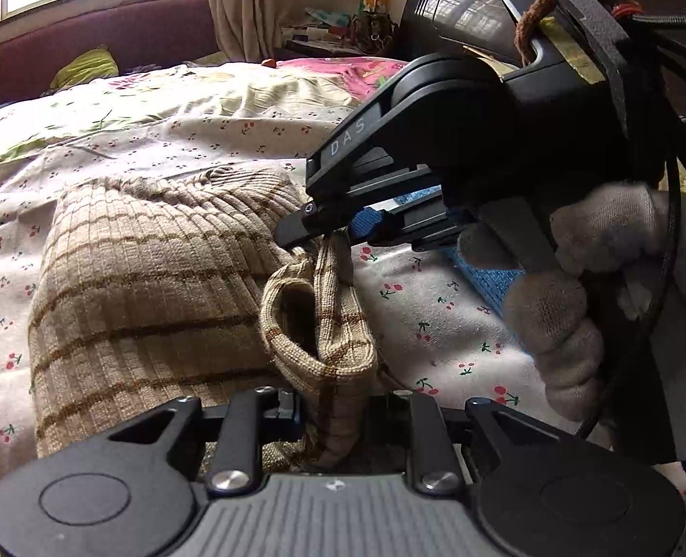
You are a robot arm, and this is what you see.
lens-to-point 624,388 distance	0.082 m.
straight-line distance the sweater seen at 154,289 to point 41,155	0.413 m.
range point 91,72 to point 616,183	1.924 m.
